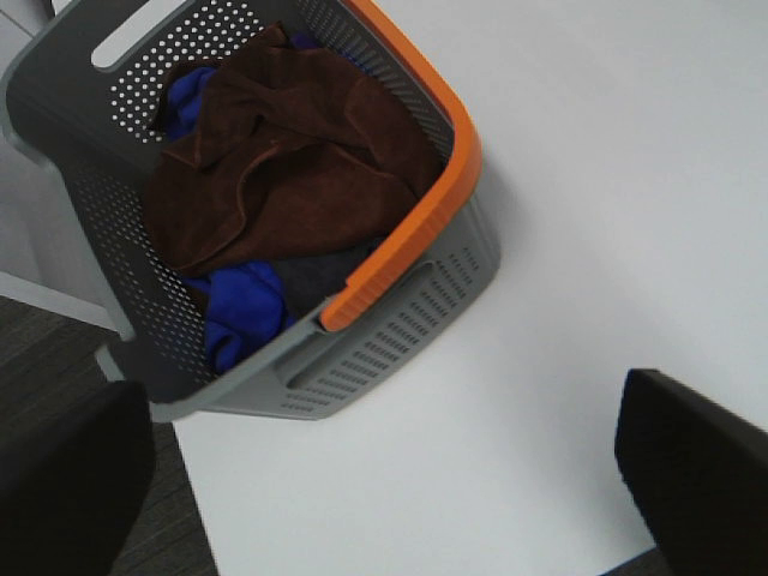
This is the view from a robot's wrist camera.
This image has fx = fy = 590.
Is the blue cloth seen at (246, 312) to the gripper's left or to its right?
I'm going with left.
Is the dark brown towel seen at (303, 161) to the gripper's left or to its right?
I'm going with left.
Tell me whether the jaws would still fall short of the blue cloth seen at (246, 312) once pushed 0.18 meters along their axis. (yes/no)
yes
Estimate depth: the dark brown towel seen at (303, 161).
It's about 0.505 meters away.
